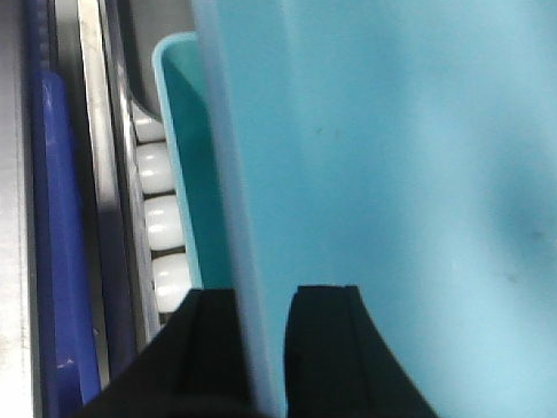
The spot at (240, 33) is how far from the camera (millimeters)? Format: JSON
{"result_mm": 196}

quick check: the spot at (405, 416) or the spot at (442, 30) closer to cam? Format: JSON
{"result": "spot at (405, 416)"}

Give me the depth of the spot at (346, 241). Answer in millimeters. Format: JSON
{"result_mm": 198}

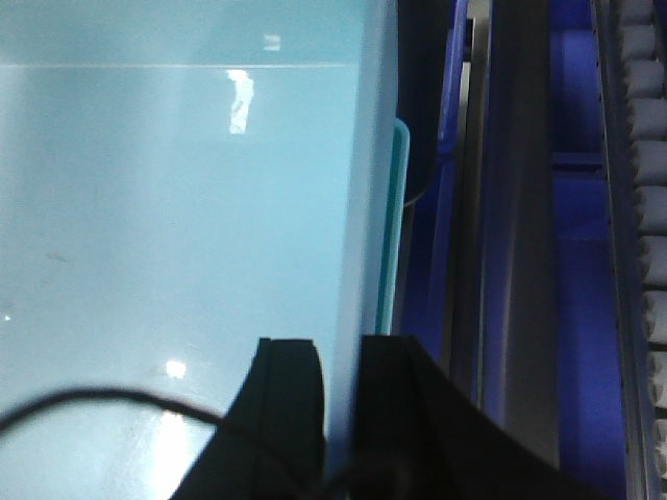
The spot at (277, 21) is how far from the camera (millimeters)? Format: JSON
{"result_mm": 211}

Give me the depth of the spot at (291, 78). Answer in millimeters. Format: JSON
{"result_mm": 231}

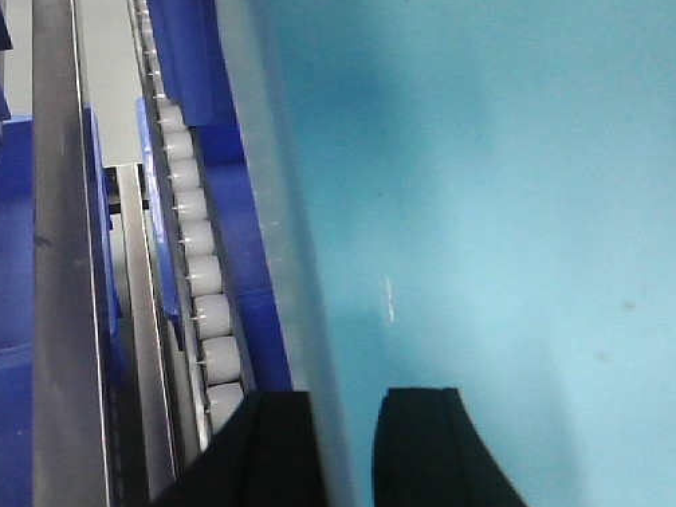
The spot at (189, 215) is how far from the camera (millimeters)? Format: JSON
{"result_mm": 516}

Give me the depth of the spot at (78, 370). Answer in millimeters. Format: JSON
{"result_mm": 385}

